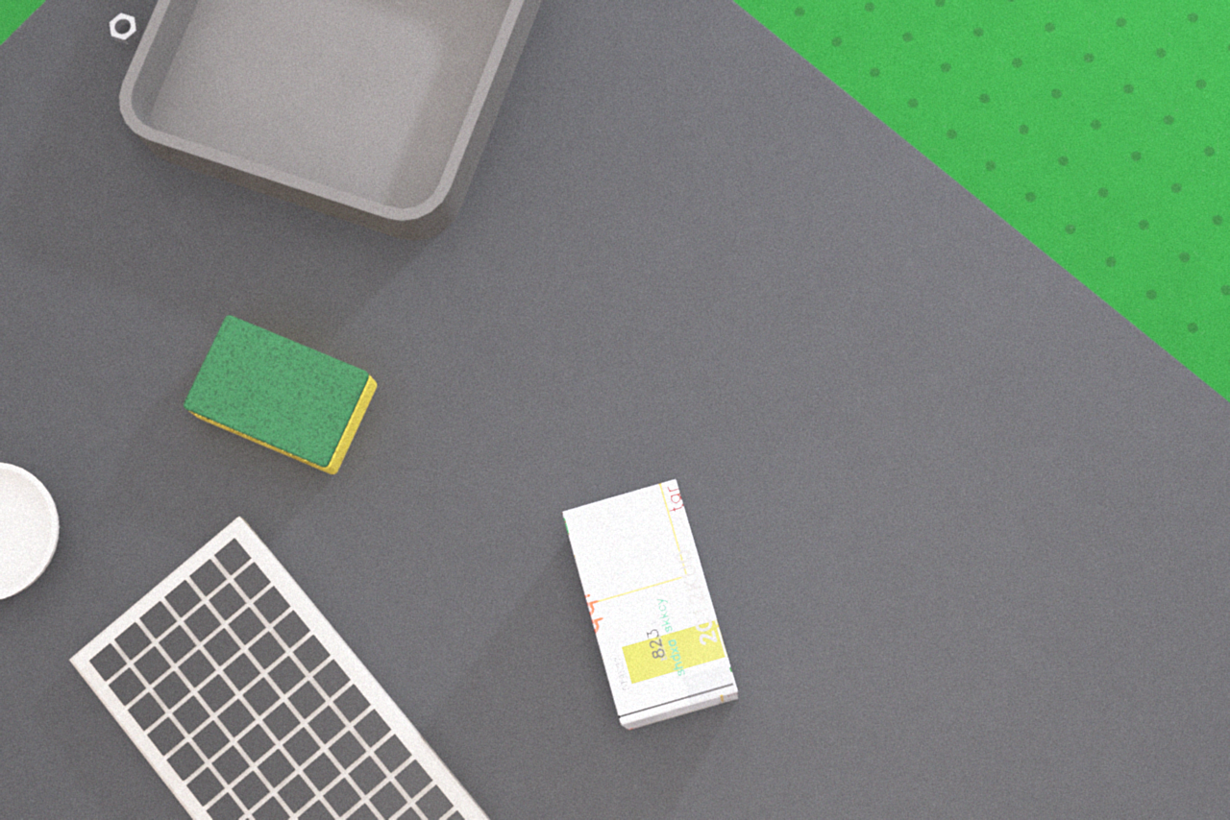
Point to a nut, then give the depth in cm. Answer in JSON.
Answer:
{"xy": [119, 24], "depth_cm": 117.3}

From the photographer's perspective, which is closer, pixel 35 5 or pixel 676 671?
pixel 676 671

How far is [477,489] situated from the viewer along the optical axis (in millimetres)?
1095

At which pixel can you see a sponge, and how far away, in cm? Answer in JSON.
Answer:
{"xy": [281, 394], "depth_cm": 108.6}

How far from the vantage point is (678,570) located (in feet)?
3.304

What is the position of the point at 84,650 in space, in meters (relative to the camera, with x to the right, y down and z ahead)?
(-0.314, 0.142, 1.077)

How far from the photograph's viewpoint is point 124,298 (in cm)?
113.7

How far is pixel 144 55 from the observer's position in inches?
44.38

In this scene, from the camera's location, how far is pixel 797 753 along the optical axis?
1.049 m

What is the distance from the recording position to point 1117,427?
1077 millimetres

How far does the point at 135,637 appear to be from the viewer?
3.521ft

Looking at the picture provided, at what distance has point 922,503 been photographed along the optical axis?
1075 millimetres

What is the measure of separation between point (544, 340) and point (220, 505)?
0.724 feet

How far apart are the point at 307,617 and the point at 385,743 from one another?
0.088 meters

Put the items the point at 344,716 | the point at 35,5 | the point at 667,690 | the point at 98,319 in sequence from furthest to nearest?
the point at 35,5 > the point at 98,319 > the point at 344,716 > the point at 667,690

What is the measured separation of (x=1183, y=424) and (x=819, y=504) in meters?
0.220

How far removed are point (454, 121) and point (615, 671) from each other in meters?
0.370

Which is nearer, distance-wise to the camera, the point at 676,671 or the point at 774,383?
the point at 676,671

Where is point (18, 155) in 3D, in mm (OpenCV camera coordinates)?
(-381, -163, 1162)
